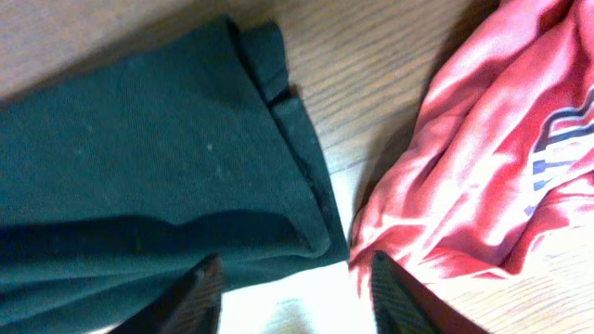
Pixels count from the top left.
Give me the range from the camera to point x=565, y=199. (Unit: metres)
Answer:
about 0.194 metres
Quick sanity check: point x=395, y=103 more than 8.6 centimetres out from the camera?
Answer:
yes
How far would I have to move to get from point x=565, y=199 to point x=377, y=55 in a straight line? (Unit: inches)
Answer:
about 6.3 inches
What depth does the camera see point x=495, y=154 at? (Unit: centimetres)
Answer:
about 16.6 centimetres
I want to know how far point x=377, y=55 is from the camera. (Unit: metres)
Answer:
about 0.160 metres
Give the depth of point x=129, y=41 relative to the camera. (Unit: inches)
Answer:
about 5.8 inches
